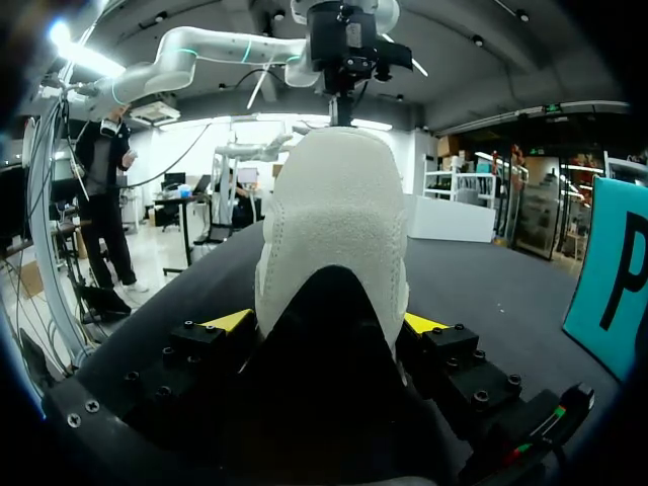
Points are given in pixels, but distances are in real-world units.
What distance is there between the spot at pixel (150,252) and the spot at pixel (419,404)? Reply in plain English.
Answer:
It's about 10.6ft.
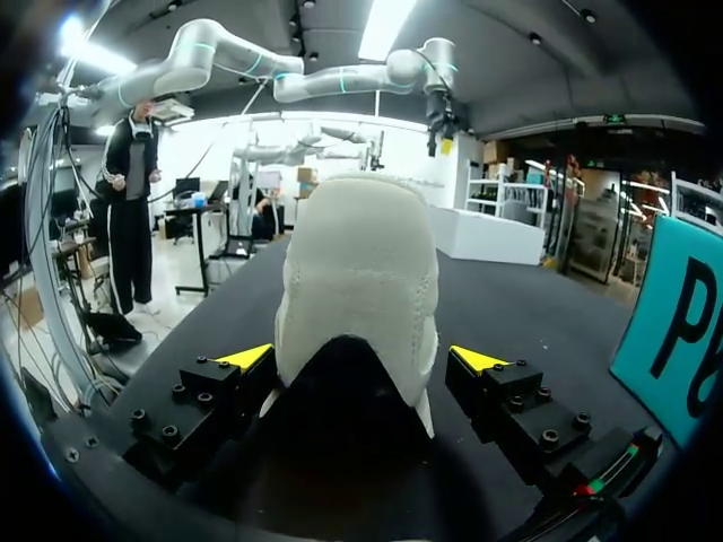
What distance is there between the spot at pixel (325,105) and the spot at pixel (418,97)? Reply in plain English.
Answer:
It's about 6.4ft.
